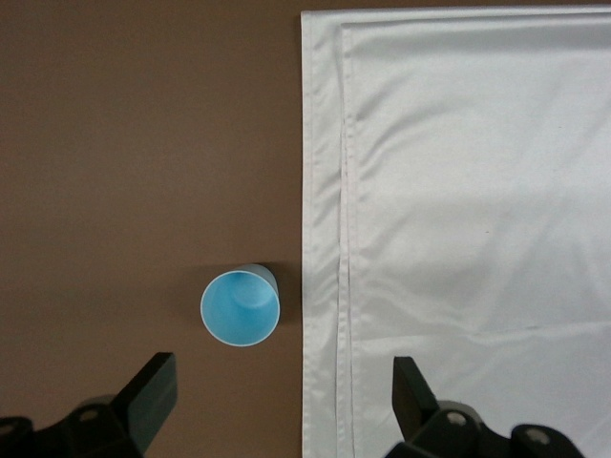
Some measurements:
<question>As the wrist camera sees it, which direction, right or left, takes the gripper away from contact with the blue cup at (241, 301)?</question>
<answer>Right</answer>
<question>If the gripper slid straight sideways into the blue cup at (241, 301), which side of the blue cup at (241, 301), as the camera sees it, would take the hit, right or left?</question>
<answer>Right</answer>
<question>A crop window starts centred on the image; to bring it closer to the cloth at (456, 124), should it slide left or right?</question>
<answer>Right</answer>
